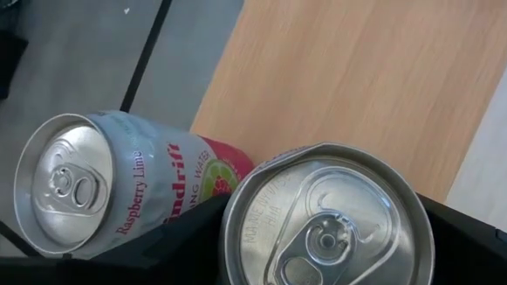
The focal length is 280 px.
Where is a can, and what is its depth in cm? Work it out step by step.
Location: (326, 250)
Opposite edges: (222, 229), (430, 229)
Apparent size = 430 - 222 = 208 px
Real size ≈ 5.8 cm
Depth = focal length × real size / apparent size = 280 × 5.8 / 208 = 7.8 cm
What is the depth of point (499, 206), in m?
0.29
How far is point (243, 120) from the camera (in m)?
0.24
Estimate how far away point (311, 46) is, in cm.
22.4
